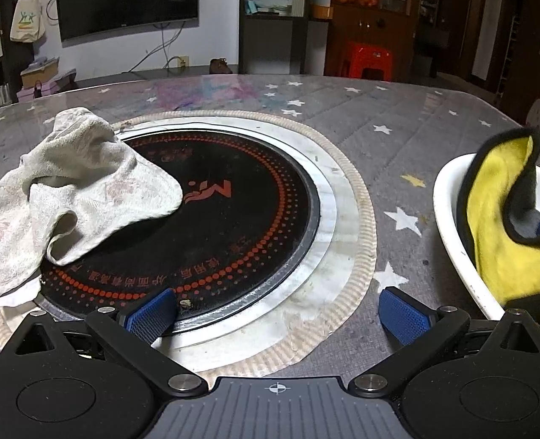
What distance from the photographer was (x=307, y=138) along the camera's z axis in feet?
1.01

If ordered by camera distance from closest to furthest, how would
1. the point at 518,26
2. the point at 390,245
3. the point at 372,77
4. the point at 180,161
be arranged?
the point at 390,245, the point at 180,161, the point at 372,77, the point at 518,26

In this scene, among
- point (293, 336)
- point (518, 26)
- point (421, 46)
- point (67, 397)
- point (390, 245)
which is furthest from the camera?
point (421, 46)

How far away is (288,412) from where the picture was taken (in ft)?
0.18

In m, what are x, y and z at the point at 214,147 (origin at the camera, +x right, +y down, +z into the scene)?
(-0.052, -0.067, 0.288)

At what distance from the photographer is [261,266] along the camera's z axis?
0.586ft

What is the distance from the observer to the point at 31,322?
0.07 metres

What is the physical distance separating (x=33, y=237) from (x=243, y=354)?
160 mm

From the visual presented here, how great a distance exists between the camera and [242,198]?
0.749 ft

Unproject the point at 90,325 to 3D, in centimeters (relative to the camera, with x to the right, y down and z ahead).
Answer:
(-5.3, 3.1, 7.8)

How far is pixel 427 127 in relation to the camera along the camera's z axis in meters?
0.35

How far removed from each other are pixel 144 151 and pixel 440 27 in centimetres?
497.1

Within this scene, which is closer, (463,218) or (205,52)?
(463,218)

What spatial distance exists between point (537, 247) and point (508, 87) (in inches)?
155.01

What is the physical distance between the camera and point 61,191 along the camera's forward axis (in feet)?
0.67

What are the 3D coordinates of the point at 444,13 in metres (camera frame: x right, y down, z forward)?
(2.573, -3.042, 3.416)

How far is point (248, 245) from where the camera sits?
0.19m

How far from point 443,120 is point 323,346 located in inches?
15.45

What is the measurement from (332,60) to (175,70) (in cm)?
111.7

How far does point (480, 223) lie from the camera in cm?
16.2

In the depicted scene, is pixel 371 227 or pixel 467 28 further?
pixel 467 28

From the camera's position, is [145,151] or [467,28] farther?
[467,28]

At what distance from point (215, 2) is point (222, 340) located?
2.25 metres
